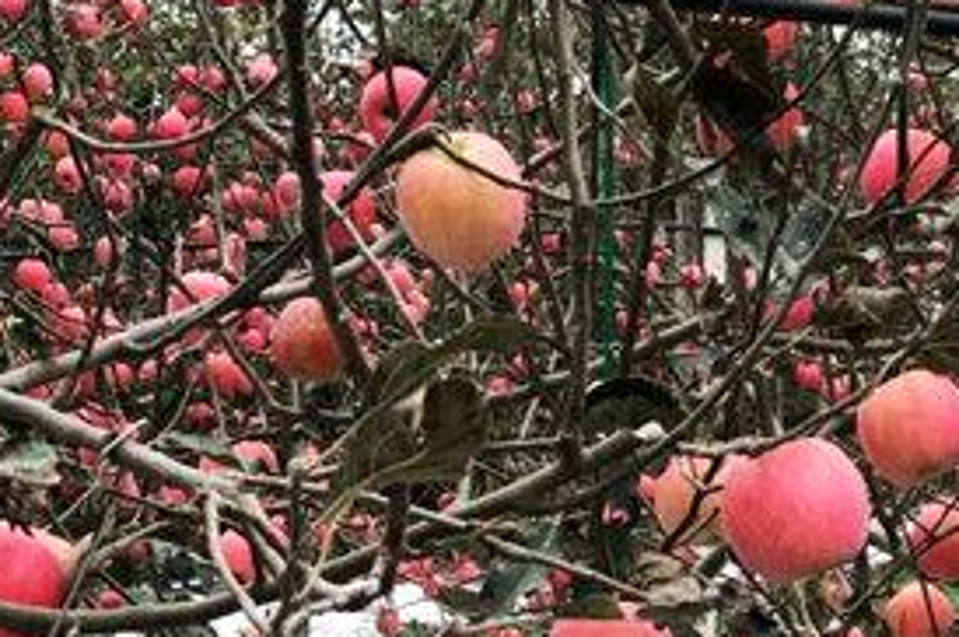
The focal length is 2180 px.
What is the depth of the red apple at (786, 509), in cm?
143.2
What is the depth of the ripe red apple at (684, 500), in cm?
178.4
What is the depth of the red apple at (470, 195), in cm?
141.8
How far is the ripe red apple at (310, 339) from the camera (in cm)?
170.0
